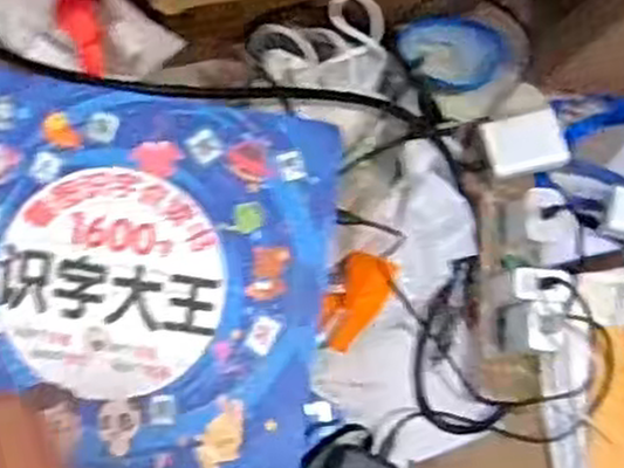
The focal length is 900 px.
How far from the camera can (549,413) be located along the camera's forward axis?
32.84 inches

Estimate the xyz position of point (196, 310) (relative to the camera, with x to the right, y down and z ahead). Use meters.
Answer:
(-0.081, 0.053, 0.624)

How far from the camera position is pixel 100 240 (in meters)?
0.618

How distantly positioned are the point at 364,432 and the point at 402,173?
0.736 feet

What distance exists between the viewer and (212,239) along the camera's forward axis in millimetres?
634

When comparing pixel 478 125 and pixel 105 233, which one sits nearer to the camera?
pixel 105 233

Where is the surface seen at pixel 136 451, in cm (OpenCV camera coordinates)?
(-11.9, 14.8, 59.7)

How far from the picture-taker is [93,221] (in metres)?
0.619

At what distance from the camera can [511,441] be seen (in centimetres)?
83.5

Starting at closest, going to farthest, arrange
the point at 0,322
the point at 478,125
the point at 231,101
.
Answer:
the point at 0,322
the point at 231,101
the point at 478,125

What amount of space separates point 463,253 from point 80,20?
379 millimetres

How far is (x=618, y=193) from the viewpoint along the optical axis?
2.855 ft

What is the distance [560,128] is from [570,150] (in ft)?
0.073

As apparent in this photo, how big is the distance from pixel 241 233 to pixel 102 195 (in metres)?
0.102

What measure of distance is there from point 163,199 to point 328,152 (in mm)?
123

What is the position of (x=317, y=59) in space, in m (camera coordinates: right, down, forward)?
(0.002, -0.147, 0.790)

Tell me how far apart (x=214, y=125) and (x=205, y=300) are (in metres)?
0.126

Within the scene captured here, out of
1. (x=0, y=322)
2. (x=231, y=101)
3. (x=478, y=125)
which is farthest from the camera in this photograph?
(x=478, y=125)

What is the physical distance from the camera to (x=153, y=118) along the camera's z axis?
0.637m

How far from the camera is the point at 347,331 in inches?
30.94

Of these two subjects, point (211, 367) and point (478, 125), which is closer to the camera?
point (211, 367)

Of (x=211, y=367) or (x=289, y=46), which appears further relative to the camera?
(x=289, y=46)

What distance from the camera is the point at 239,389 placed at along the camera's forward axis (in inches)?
24.47
